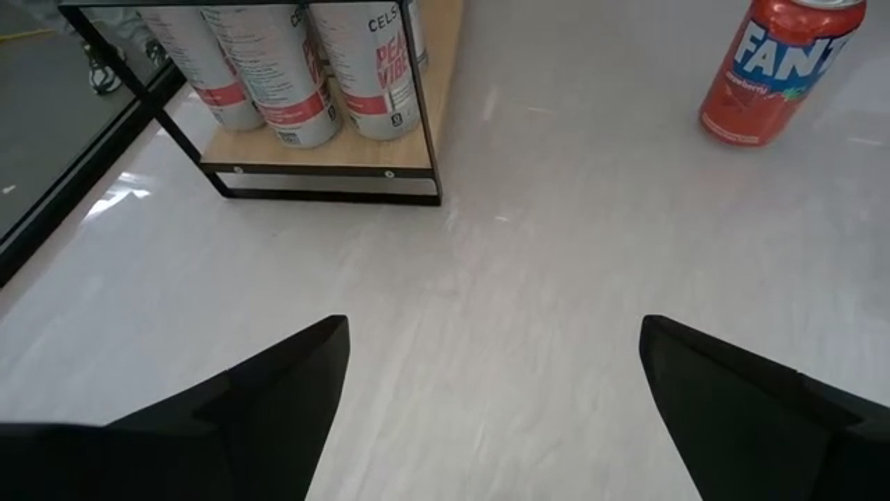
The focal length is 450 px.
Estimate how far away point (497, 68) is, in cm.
45.0
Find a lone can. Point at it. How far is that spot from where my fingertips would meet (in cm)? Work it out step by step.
Where the fingertips would meet: pixel (490, 334), depth ≈ 11.0 cm
Lone can: pixel (772, 70), depth ≈ 30.8 cm
Forward = object depth - fingertip depth = 30.8 - 11.0 = 19.8 cm
Right of the fingertips ≈ 21.4 cm
Down from the fingertips ≈ -14.7 cm
Straight-line distance = √(forward² + right² + down²) = √(19.8² + 21.4² + (-14.7)²) = 32.7 cm
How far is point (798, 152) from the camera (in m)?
0.366
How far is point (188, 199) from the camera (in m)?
0.407
